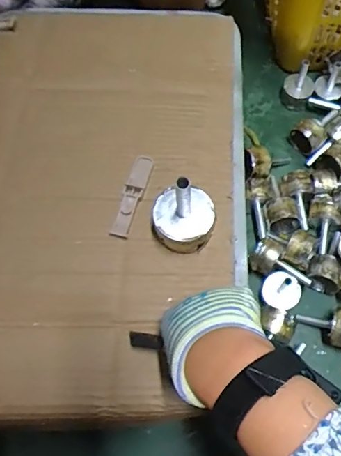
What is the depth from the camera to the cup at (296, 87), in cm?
89.0
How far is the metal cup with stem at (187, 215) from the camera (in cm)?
43.3
